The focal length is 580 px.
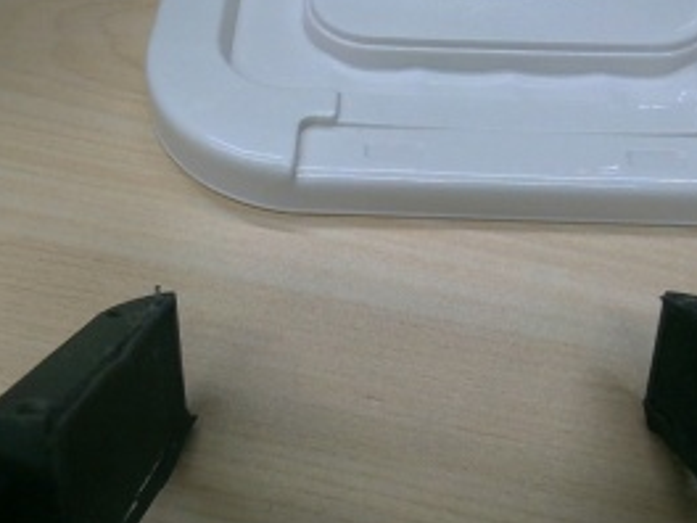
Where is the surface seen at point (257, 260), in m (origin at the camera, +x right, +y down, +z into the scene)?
(-0.018, 0.000, 0.117)

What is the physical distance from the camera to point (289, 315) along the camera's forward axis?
111 millimetres

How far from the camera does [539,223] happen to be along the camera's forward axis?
0.393 feet

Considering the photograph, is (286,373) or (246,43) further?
(246,43)

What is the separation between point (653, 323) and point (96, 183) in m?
0.120

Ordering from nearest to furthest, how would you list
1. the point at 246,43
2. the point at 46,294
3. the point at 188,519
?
1. the point at 188,519
2. the point at 46,294
3. the point at 246,43

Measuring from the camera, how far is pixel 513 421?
0.323 feet

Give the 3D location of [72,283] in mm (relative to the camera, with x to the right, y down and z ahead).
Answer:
(-55, 5, 116)

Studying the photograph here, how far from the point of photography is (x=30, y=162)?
0.436 feet

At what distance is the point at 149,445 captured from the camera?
0.074 metres

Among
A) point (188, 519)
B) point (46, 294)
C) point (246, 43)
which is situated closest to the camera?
point (188, 519)

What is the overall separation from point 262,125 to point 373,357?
0.052m

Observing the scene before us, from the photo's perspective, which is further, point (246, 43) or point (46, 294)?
point (246, 43)

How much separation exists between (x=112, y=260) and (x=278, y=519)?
2.44 inches

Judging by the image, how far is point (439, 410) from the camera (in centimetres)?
10.0

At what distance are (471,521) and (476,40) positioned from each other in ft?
0.334

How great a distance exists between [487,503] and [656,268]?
59 millimetres

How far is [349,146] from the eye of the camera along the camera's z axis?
117 millimetres

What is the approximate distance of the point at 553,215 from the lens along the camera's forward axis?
11.7cm

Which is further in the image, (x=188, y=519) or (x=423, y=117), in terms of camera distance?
(x=423, y=117)

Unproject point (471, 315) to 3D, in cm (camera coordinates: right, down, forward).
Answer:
(2.4, 1.0, 10.9)

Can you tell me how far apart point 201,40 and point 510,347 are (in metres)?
0.095

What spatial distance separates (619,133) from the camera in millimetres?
118
